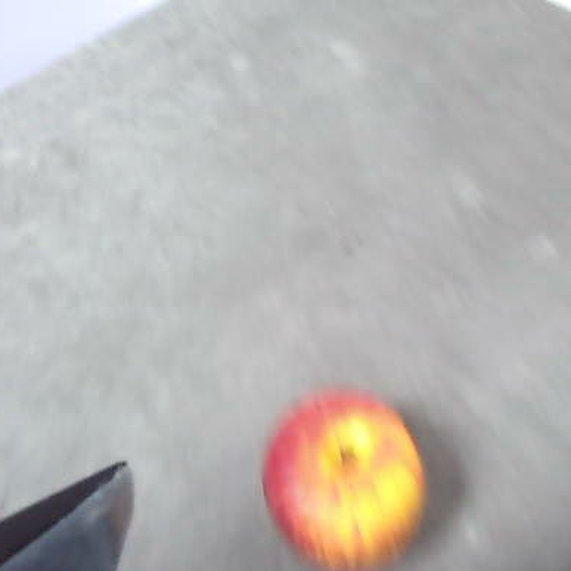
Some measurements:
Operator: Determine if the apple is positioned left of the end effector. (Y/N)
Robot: Y.
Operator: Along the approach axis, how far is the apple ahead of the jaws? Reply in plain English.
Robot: The approach depth from the fingertips to the apple is about 12.0 centimeters.
